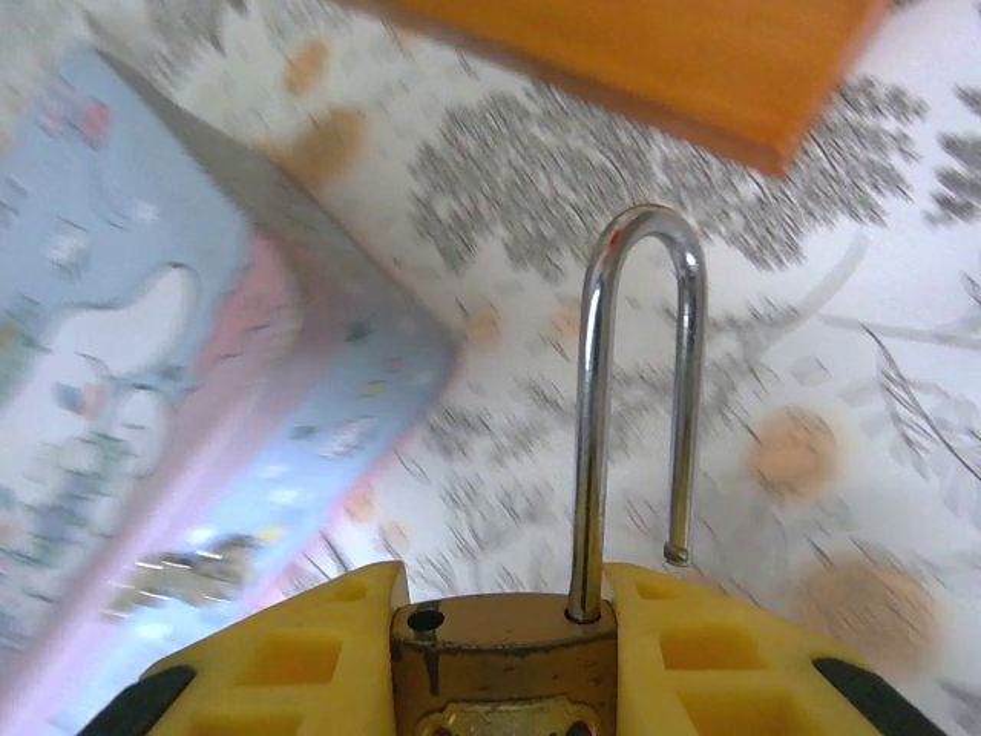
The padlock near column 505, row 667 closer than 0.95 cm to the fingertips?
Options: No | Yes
No
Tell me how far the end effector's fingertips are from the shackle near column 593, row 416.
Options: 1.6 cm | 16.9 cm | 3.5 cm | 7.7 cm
3.5 cm
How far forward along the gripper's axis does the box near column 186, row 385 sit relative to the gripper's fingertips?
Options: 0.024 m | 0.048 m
0.048 m
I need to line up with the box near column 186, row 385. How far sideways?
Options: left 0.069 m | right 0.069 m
left 0.069 m
